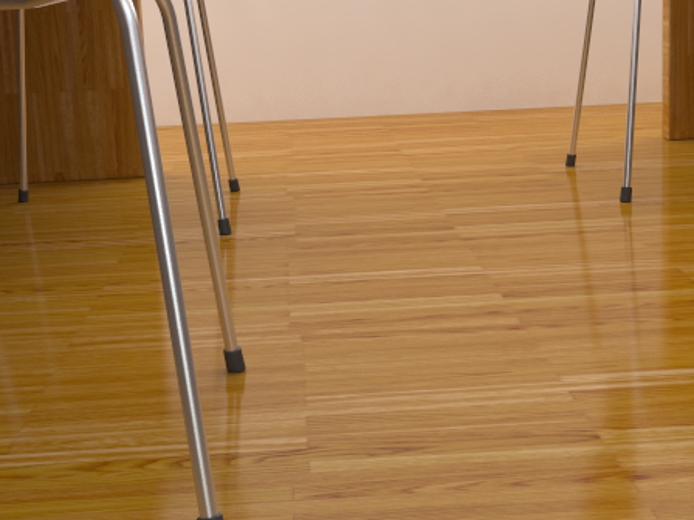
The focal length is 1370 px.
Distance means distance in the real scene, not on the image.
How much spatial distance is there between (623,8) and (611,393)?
8.28ft

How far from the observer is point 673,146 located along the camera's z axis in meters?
2.69

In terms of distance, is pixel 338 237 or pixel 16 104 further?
pixel 16 104

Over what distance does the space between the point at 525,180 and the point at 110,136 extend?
784 millimetres

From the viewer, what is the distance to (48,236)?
2017mm

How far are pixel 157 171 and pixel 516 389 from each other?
0.45 metres

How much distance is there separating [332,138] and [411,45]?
1.79ft

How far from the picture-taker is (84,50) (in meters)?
2.53

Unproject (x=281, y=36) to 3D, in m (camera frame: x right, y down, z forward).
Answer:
(-0.17, -0.57, 3.49)

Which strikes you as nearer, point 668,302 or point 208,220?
point 208,220

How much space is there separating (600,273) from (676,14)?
128 cm

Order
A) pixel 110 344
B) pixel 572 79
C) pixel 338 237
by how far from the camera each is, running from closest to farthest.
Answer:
pixel 110 344 < pixel 338 237 < pixel 572 79

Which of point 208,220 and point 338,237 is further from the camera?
point 338,237

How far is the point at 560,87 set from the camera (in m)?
3.54

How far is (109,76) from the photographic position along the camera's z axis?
2544mm

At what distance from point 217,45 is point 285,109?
235 mm

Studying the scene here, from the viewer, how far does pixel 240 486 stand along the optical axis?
982 mm

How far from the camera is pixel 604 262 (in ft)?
5.47

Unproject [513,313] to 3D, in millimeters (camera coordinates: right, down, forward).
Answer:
(175, 56, 1439)

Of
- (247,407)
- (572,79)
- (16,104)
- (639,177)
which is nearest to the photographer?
(247,407)

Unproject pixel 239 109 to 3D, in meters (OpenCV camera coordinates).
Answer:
(-0.28, -0.39, 3.52)

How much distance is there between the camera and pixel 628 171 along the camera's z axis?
2077 millimetres

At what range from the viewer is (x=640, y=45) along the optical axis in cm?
353
